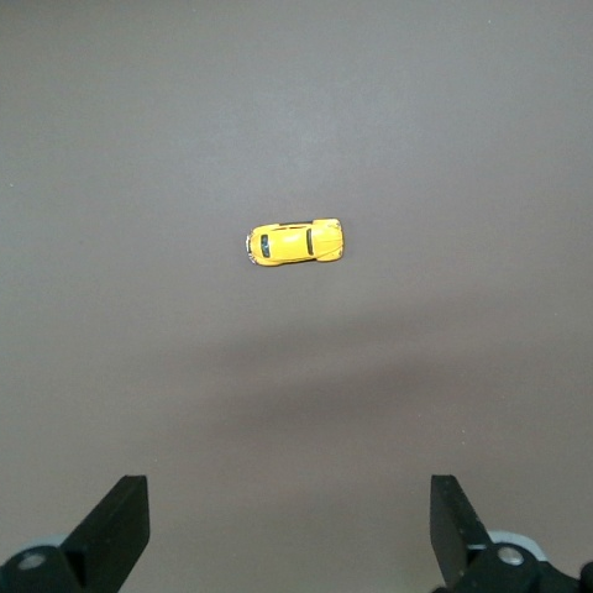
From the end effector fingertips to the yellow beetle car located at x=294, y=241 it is 39.0 centimeters.
